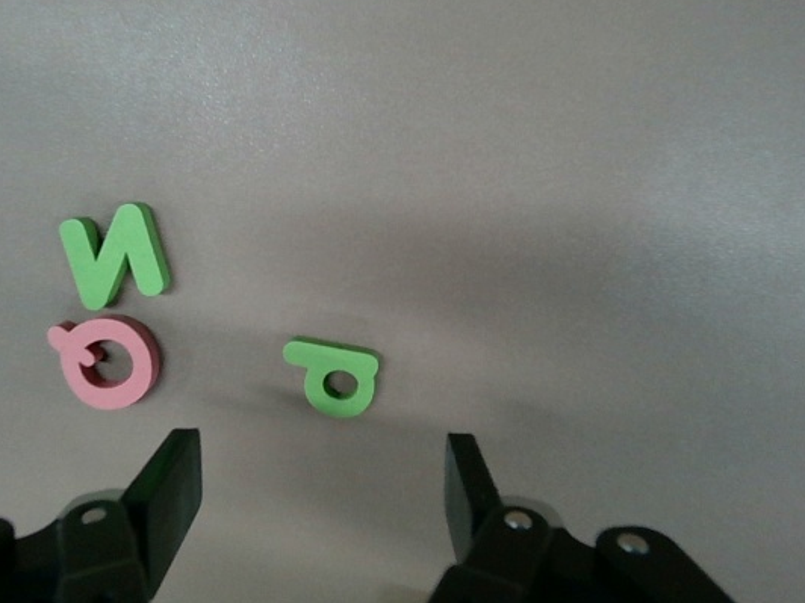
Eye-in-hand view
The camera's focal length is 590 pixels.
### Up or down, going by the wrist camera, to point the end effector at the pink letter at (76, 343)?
Camera frame says up.

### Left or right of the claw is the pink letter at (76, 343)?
The answer is left.

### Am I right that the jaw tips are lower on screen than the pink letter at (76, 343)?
Yes.

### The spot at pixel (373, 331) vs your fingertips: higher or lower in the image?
In the image, the spot at pixel (373, 331) appears higher than the fingertips.

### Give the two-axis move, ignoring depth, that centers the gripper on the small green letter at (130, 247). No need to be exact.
Adjust 7 cm to the left and 6 cm up.

